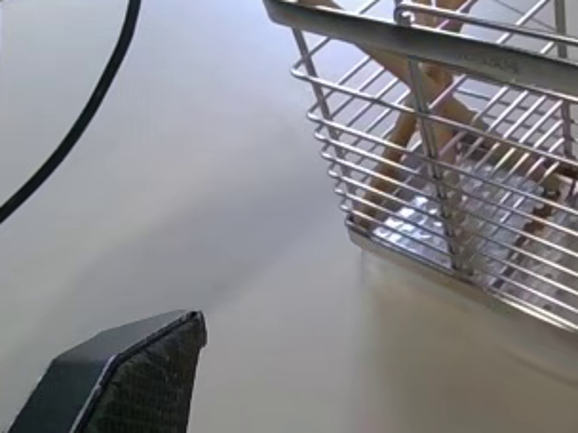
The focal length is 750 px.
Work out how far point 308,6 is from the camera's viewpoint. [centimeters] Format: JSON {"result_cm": 25.7}
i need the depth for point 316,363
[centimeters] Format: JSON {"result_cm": 32.6}
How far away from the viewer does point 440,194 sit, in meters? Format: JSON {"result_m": 0.293}
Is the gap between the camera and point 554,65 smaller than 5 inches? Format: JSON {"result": false}
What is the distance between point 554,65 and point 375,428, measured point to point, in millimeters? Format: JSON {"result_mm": 163}
